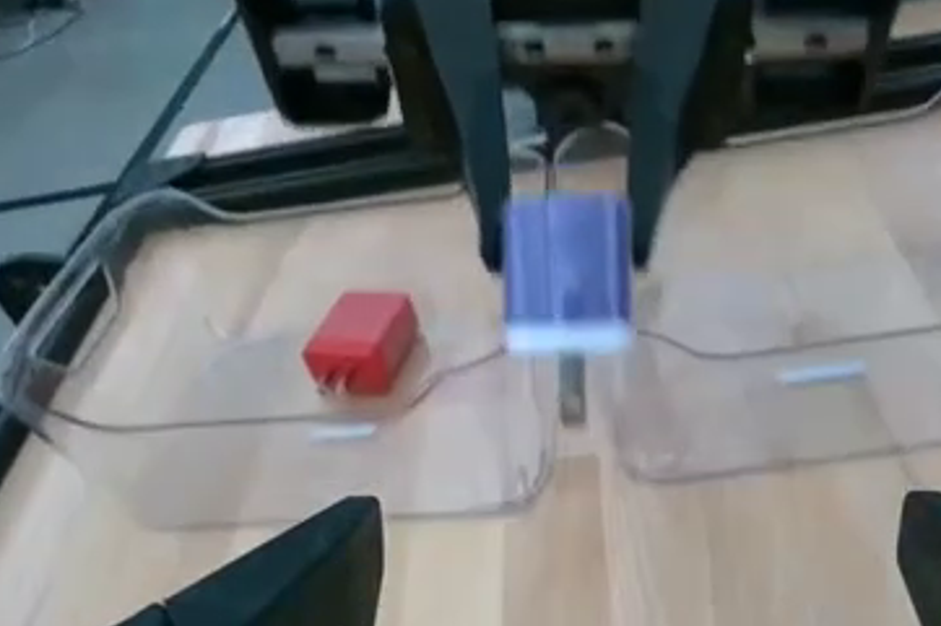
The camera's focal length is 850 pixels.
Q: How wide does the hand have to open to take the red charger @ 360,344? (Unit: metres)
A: 0.054 m.
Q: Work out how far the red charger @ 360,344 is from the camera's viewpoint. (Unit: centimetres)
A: 47.0 cm.
